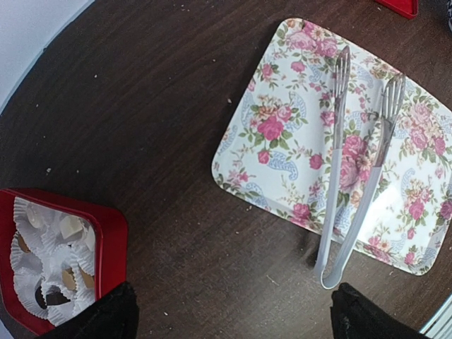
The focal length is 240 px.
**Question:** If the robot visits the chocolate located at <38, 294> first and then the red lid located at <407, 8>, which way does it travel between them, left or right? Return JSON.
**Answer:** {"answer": "right"}

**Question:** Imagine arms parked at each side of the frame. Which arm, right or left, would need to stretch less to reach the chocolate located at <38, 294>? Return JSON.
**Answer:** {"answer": "left"}

